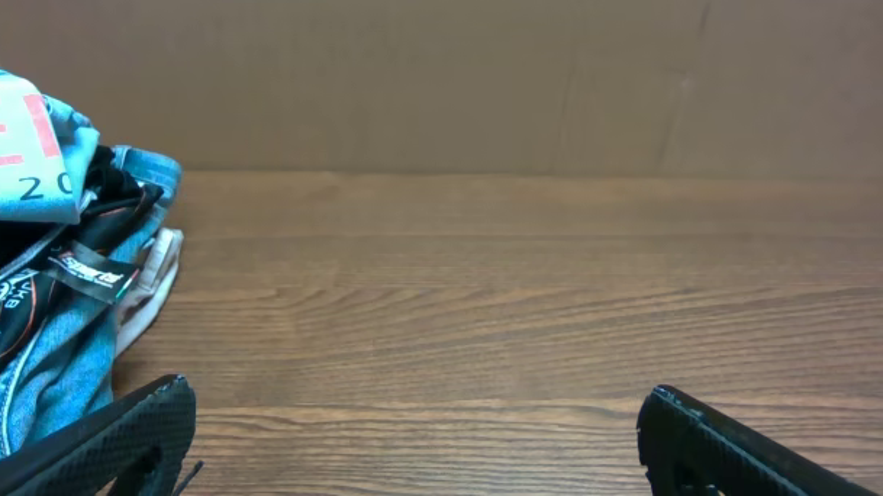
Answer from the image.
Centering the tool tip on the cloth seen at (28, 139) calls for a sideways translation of 21.2 cm left.
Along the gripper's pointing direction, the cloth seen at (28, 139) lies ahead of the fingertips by 17.8 cm.
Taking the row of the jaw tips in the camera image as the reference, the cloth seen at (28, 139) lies above it.
